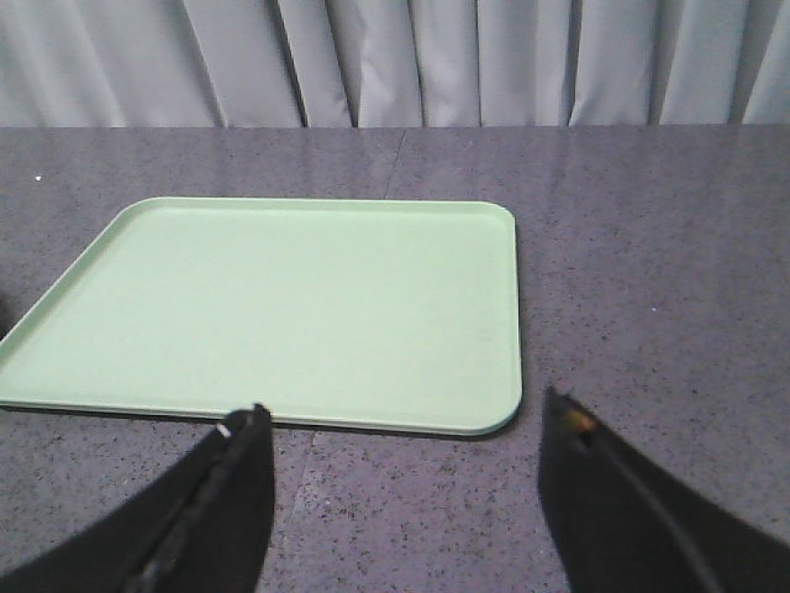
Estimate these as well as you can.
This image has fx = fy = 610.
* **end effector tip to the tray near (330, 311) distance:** 13.6 in.
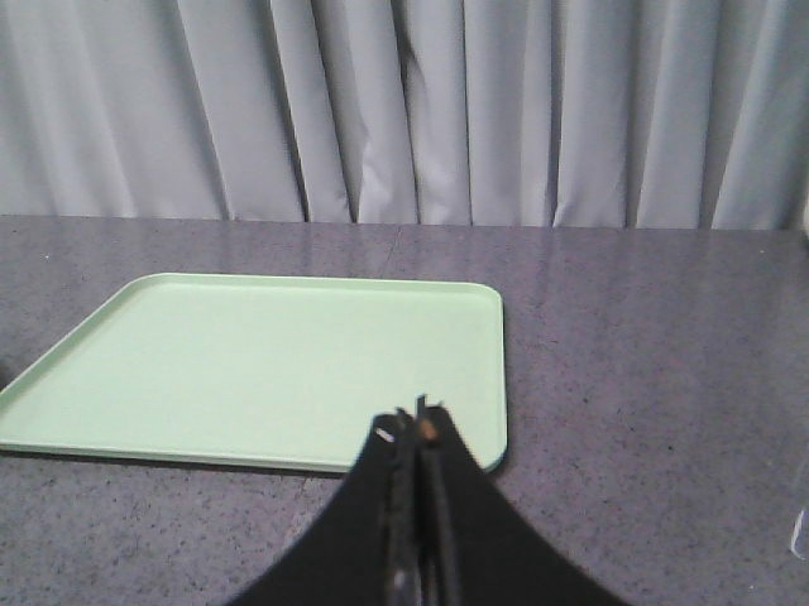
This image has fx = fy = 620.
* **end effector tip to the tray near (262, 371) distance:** 15.5 in.
